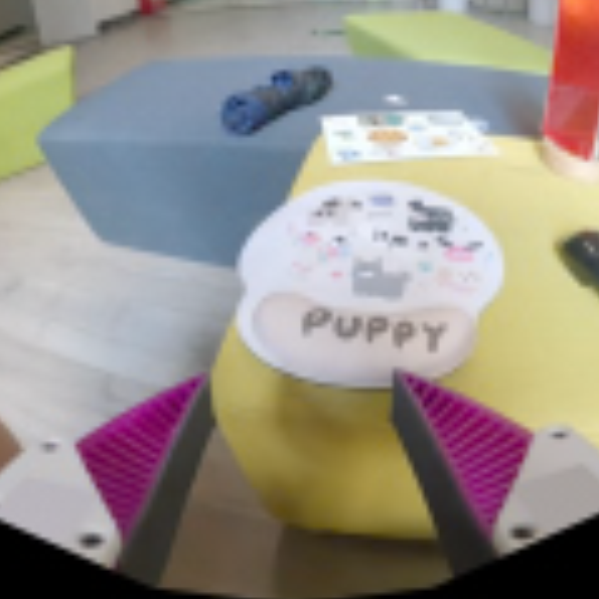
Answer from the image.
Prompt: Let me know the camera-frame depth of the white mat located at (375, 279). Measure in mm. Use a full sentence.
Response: In this image, the depth of the white mat located at (375, 279) is roughly 343 mm.

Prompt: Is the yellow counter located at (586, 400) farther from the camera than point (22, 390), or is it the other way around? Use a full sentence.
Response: From the camera's viewpoint, the farther of the yellow counter located at (586, 400) and point (22, 390) is point (22, 390).

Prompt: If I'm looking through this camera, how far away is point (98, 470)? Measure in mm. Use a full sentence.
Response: In this image, the depth of point (98, 470) is roughly 97 mm.

